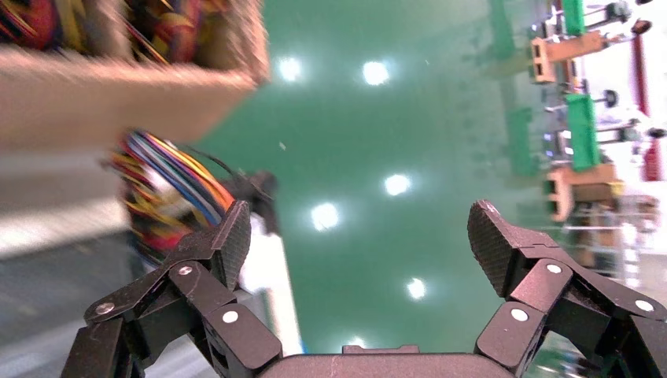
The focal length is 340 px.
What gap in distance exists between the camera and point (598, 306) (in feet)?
0.297

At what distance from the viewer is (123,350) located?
8.0 centimetres

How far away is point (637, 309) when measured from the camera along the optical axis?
0.084 metres

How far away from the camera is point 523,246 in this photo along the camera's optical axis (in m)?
0.109

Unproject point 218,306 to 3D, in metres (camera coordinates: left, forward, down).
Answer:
(0.029, 0.085, 0.028)

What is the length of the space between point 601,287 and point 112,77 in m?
0.252

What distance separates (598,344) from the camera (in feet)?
0.301

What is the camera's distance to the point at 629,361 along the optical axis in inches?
3.16

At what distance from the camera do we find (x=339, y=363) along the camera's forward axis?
0.066 m

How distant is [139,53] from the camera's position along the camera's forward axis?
23.9cm

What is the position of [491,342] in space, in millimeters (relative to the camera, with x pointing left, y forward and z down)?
(-33, 72, 32)

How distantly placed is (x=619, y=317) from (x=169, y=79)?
25.5 centimetres

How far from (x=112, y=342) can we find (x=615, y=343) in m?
0.122

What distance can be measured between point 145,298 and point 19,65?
164 millimetres

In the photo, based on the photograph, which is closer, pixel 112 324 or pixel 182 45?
pixel 112 324

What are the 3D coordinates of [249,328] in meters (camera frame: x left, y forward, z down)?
(0.020, 0.078, 0.031)

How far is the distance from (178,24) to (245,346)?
0.796ft

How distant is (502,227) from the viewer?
0.120 meters
